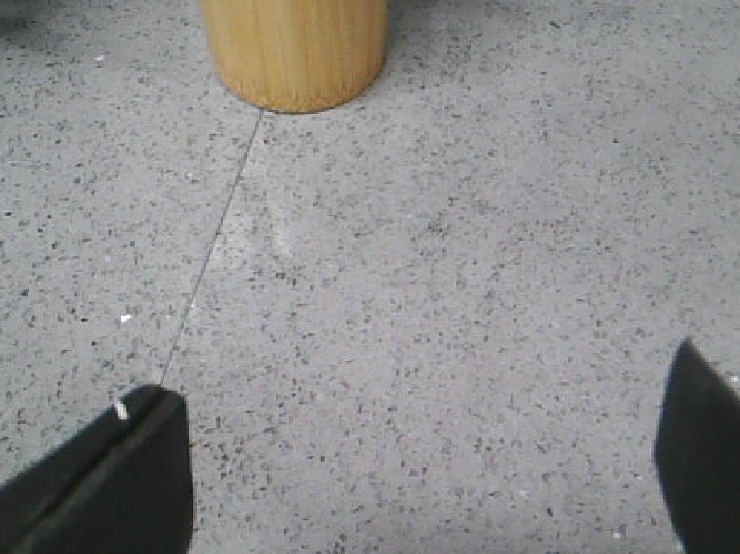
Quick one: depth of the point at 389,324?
11.1 inches
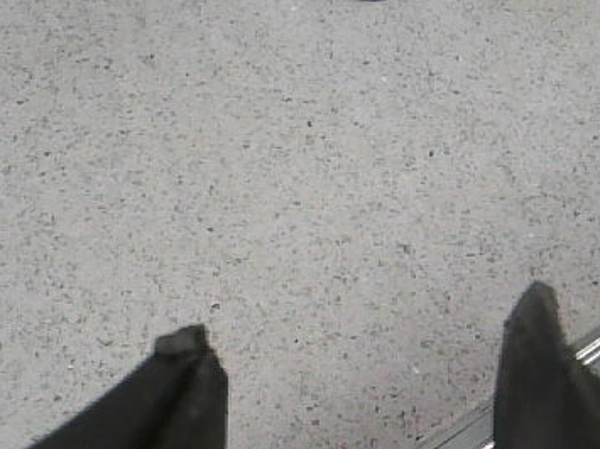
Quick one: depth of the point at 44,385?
14.3 inches
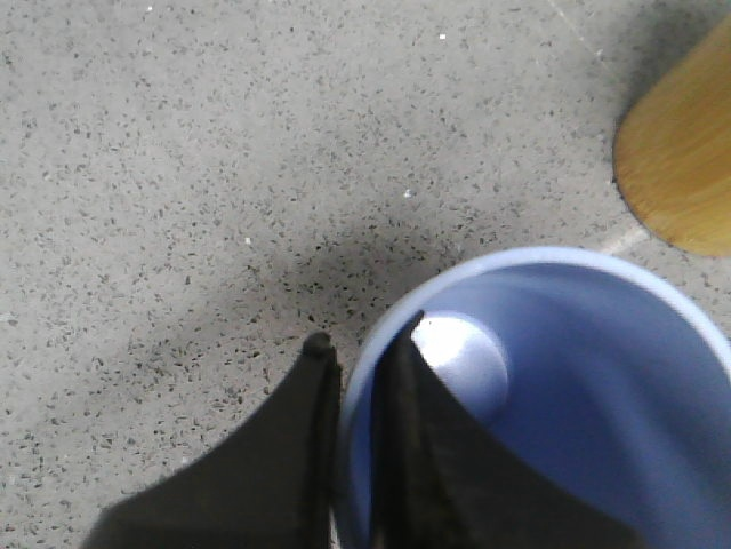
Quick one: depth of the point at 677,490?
4.7 inches
